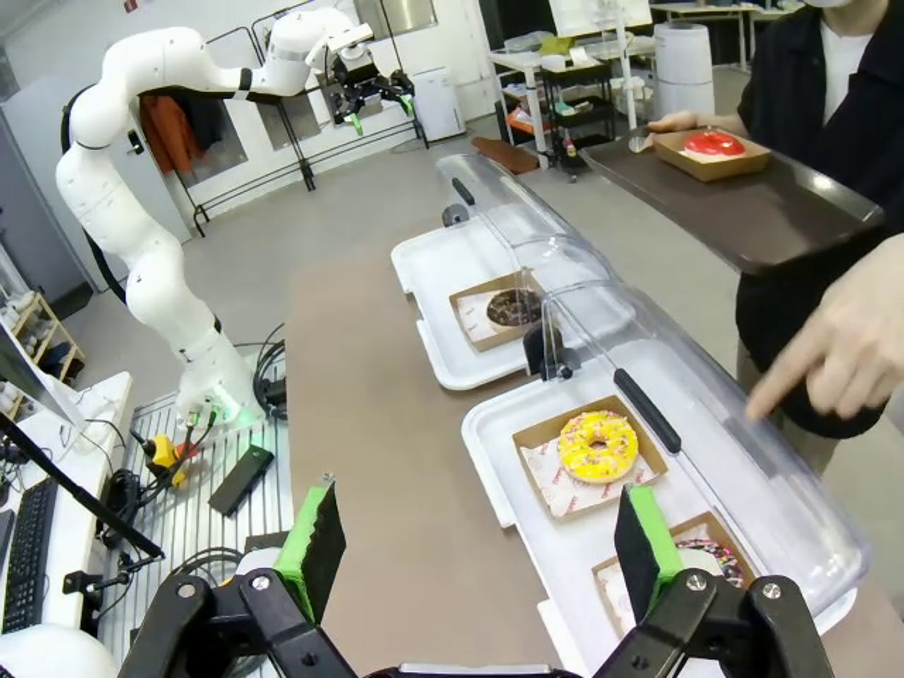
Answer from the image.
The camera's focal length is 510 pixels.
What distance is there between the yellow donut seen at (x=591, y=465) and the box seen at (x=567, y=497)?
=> Roughly 0.046 m.
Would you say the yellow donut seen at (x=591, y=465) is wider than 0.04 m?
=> Yes.
